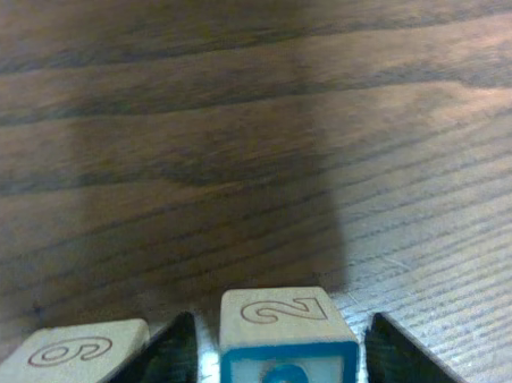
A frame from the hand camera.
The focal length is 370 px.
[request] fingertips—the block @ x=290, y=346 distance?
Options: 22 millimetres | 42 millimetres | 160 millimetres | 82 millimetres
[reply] 22 millimetres
